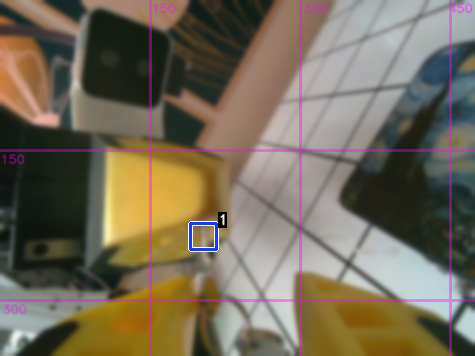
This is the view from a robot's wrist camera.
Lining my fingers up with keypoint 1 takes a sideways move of 1.3 centimetres left.
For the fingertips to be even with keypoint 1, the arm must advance 0.8 centimetres.
